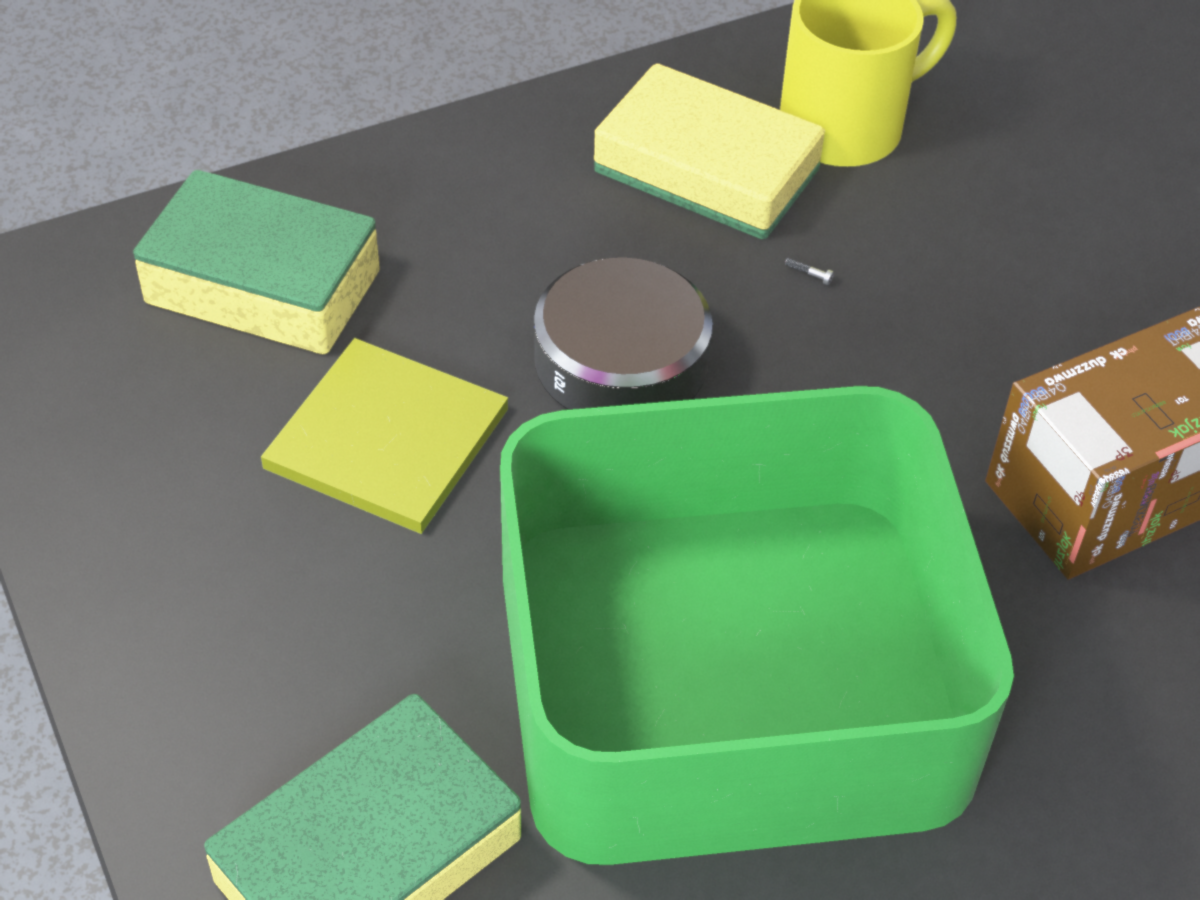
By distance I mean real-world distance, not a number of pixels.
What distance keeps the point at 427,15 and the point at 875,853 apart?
1581 mm

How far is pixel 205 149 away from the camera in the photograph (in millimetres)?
2014

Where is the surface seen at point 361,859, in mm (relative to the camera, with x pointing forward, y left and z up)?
(724, 91, -156)

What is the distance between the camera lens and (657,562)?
0.852 m

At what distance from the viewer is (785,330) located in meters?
0.950

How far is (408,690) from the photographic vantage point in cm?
80.9

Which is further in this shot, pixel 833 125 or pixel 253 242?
pixel 833 125

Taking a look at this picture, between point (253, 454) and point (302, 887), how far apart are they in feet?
0.797

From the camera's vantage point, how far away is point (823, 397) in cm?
81.6

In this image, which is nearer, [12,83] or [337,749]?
[337,749]

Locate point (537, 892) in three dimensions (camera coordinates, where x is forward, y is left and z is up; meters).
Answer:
(0.750, 0.025, -0.174)

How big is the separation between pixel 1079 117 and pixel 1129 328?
0.531 feet

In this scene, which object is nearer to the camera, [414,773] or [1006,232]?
[414,773]

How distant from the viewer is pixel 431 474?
2.866 feet

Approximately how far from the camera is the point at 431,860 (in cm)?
72.5

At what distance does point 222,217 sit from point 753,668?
349mm

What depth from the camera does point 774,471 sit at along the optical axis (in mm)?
851
